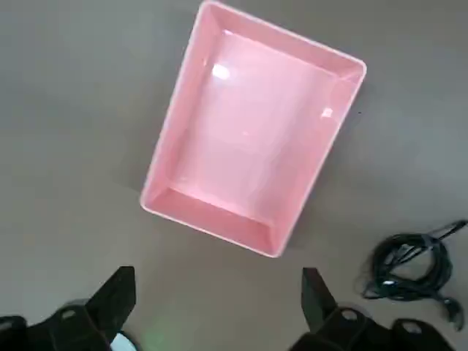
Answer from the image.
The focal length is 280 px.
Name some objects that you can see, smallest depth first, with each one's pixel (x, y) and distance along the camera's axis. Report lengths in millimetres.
1. pink plastic tray: [257, 110], 502 mm
2. coiled black cable: [395, 251], 547 mm

